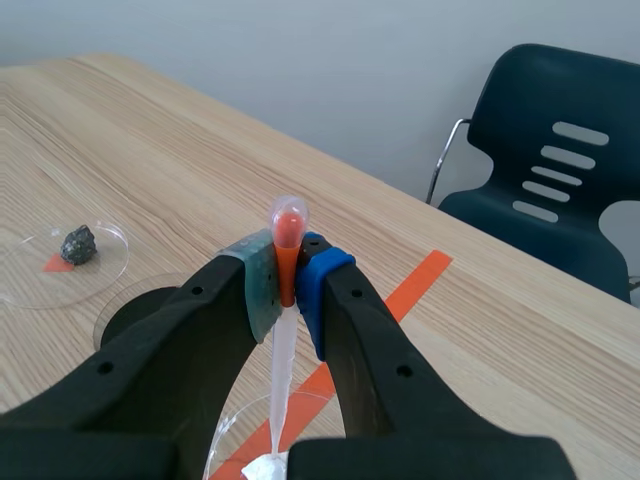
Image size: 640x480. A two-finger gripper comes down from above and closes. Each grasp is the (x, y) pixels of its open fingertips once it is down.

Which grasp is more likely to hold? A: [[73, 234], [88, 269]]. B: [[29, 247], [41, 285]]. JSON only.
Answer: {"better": "A", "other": "misses"}

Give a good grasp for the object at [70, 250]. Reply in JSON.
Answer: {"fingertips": [[28, 271], [126, 233]]}

